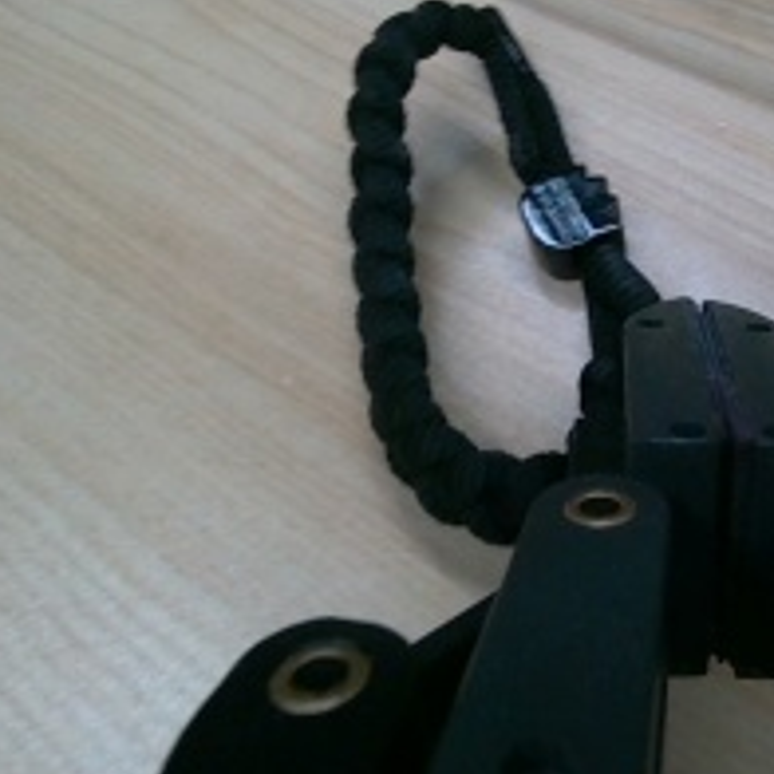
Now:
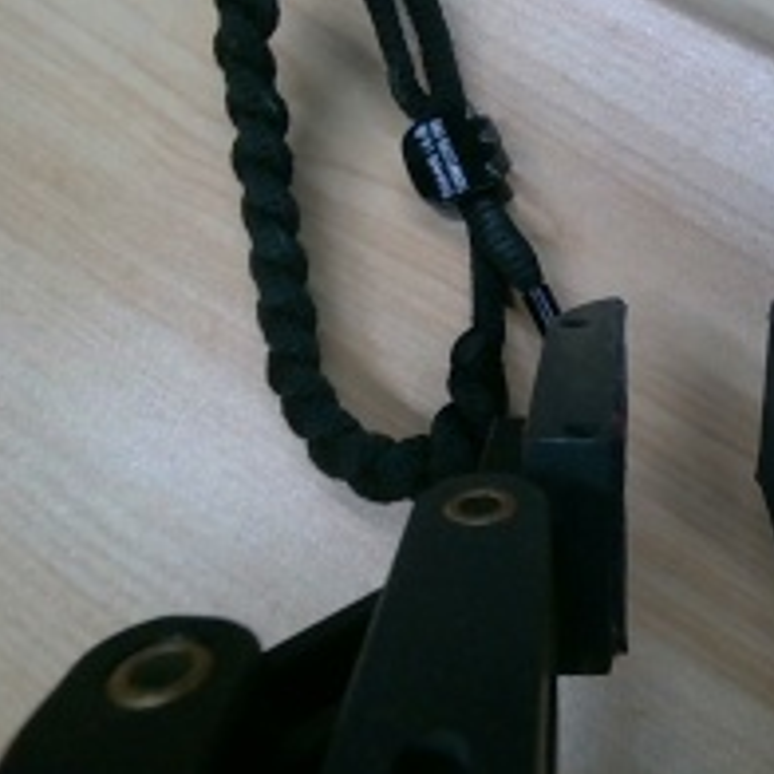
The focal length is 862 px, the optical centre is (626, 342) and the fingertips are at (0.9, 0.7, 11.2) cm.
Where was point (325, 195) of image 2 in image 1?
[432, 257]
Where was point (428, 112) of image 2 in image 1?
[546, 174]
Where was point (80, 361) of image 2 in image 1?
[148, 404]
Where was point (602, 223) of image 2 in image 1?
[712, 283]
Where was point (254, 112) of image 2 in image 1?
[382, 159]
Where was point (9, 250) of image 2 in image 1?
[97, 298]
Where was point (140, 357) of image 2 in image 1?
[212, 401]
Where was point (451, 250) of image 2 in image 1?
[556, 306]
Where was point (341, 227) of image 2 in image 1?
[446, 285]
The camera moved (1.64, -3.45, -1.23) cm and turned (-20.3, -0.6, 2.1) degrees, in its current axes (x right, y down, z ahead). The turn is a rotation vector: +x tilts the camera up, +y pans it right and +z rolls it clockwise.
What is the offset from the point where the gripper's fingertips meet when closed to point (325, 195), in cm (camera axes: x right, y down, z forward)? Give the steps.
Match in image 1: (432, 257)
Lens distortion: small
Corrected for the turn = (432, 257) rotated by (20.3, 0.6, -2.1) degrees = (412, -68)
Disparity in y = -68 - 195 = -263 px
Pixels from centre = -68 - 342 = -410 px
Depth = (focal length × move down - pixels from centre × move ahead) / disparity = (862 × (-3.45) - (-410) × (-1.23)) / (-263) = (-2973.9 - 504.3) / (-263) = -3478.2 / (-263) = 13.2 cm
Right of the camera = (x - centre x) × depth / focal length = (325 - 626) × 13.2 / 862 = -4.6 cm
Down from the camera = (y - centre y) × depth / focal length = (195 - 342) × 13.2 / 862 = -2.3 cm
Offset = (right, down, depth) - fingertips = (-4.6, -2.3, 13.2) - (0.9, 0.7, 11.2) = (-5.5, -3.0, 2.0) cm
Between the fingers? no
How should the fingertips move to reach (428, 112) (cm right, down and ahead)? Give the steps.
Match in image 1: (546, 174)
Lens distortion: small
Corrected for the turn = (546, 174) rotated by (20.3, 0.6, -2.1) degrees = (531, -179)
Disparity in y = -179 - 112 = -291 px
Pixels from centre = -179 - 342 = -521 px
Depth = (focal length × move down - pixels from centre × move ahead) / disparity = (862 × (-3.45) - (-521) × (-1.23)) / (-291) = (-2973.9 - 640.83) / (-291) = -3614.73 / (-291) = 12.4 cm
Right of the camera = (x - centre x) × depth / focal length = (428 - 626) × 12.4 / 862 = -2.8 cm
Down from the camera = (y - centre y) × depth / focal length = (112 - 342) × 12.4 / 862 = -3.3 cm
Offset = (right, down, depth) - fingertips = (-2.8, -3.3, 12.4) - (0.9, 0.7, 11.2) = (-3.7, -4.0, 1.2) cm
Between the fingers? no
